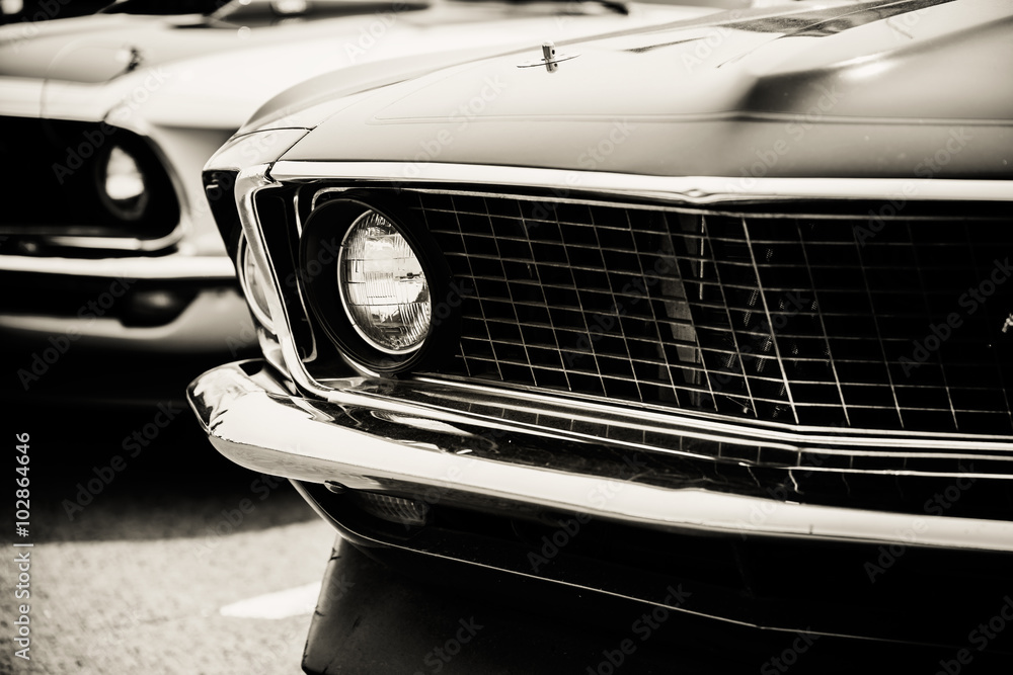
From where the picture was taken, the headlight lens at (x=383, y=285) is about 1.58 meters away.
The camera sees the spot at (x=967, y=101) at a depth of 1.34 meters.
The headlight housing at (x=376, y=284) is at a depth of 1.58 meters.
